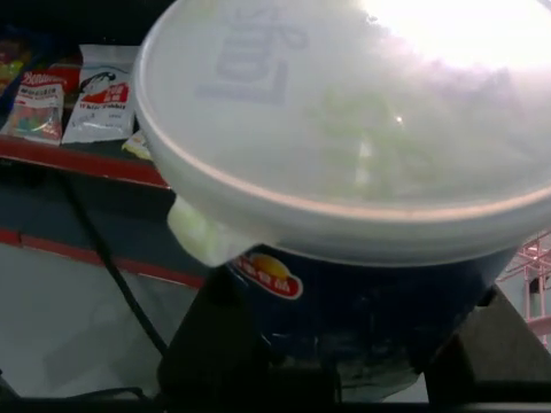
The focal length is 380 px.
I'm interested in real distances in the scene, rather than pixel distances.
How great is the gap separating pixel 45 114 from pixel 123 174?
20.6 cm

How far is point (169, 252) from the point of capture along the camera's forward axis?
3.477ft

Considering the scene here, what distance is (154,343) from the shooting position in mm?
1034

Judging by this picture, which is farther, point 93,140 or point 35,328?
point 35,328

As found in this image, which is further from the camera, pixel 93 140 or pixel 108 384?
pixel 108 384

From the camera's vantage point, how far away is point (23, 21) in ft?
2.993

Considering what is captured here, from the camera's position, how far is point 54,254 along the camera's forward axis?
1205 mm

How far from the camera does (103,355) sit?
1.048 m

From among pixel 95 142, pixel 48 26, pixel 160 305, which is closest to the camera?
pixel 95 142

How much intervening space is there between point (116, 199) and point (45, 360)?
468 mm

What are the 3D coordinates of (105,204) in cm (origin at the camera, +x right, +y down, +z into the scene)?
(-50.0, -0.5, 116.3)

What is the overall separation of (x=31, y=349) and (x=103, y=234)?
0.355 metres

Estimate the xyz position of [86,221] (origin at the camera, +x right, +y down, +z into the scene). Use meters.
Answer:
(-0.538, 0.045, 1.134)

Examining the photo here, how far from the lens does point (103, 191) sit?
118.8cm

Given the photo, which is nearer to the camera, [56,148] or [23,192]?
[56,148]

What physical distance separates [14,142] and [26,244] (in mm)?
516

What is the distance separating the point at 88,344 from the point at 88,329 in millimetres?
40

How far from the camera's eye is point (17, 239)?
46.26 inches

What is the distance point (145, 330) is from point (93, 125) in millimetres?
580

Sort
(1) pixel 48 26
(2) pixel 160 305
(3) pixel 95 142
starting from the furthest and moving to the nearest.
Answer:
1. (2) pixel 160 305
2. (1) pixel 48 26
3. (3) pixel 95 142

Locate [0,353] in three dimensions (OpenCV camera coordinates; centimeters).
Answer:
(-73.8, 39.8, 108.8)

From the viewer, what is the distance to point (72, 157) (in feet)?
2.461

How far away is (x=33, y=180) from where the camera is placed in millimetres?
1240
